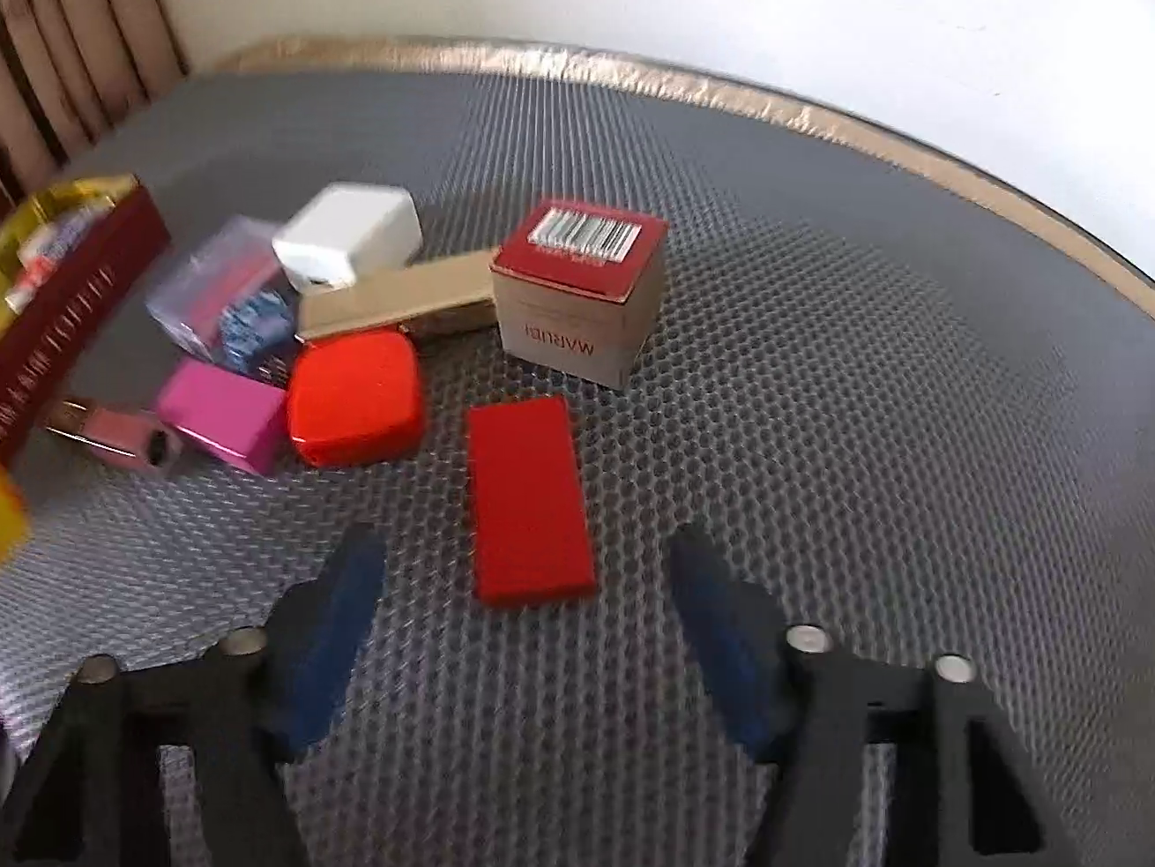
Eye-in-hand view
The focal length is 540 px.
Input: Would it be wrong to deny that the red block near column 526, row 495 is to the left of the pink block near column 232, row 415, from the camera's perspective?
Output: no
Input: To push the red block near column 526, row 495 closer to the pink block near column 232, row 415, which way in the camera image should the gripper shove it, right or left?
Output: left
